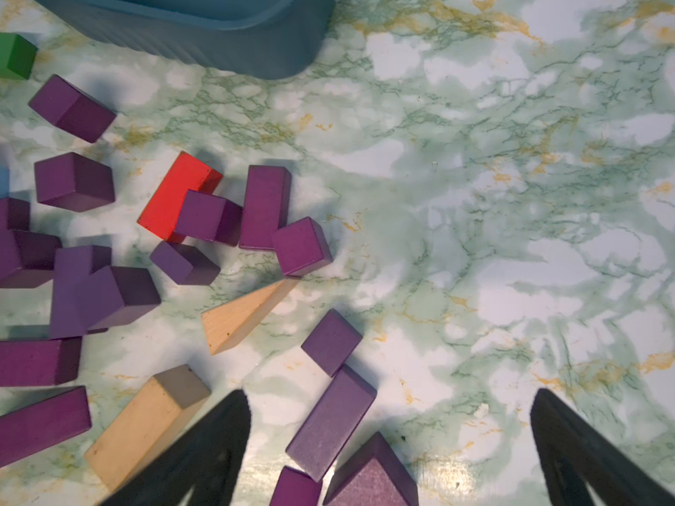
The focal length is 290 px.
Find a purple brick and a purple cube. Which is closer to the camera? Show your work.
Purple brick: pixel (320, 438), depth ≈ 19.0 cm
Purple cube: pixel (63, 105), depth ≈ 21.3 cm
Depths: 19.0 < 21.3
Answer: purple brick
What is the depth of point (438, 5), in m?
0.25
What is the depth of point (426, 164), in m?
0.23
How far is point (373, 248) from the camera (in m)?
0.22
